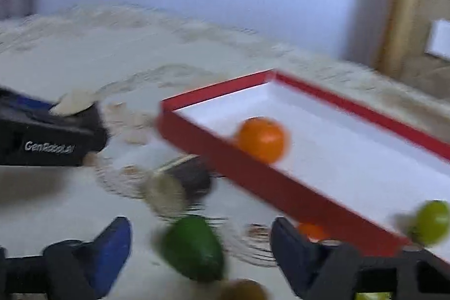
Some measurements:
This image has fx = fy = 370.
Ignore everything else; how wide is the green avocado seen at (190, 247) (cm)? 3.9 cm
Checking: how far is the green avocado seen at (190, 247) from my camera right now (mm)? 189 mm
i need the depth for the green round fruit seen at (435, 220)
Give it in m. 0.221 m
